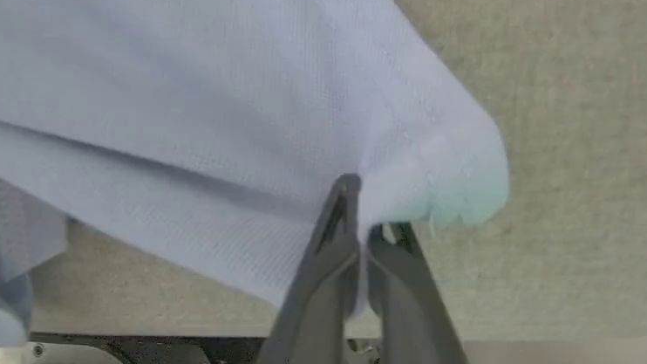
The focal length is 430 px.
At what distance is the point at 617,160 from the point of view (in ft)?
0.37

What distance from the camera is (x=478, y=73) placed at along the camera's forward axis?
112 mm

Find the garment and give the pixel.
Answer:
[113,37]

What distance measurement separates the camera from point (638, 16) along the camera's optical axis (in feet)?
0.34

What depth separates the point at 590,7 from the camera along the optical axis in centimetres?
10.4

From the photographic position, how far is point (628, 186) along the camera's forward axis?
113 millimetres

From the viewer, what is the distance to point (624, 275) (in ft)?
0.37

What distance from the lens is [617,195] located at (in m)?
0.11

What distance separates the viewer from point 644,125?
11.0cm

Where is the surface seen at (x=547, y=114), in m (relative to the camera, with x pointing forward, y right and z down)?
(0.112, 0.062, -0.018)
